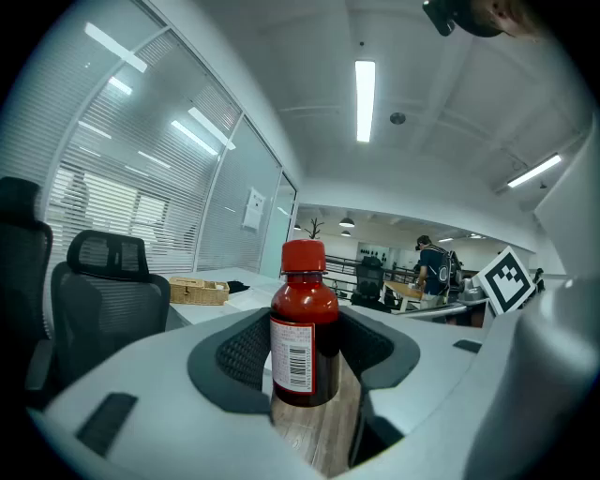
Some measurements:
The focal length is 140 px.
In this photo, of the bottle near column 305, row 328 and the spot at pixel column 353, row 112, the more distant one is the spot at pixel column 353, row 112.
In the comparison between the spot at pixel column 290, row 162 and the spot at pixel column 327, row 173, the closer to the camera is the spot at pixel column 290, row 162.
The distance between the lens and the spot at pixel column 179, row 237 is 85 cm.
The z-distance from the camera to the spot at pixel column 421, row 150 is 220 cm.
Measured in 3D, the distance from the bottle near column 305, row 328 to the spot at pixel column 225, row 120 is 158 cm.
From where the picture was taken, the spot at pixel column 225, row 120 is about 95 cm away.
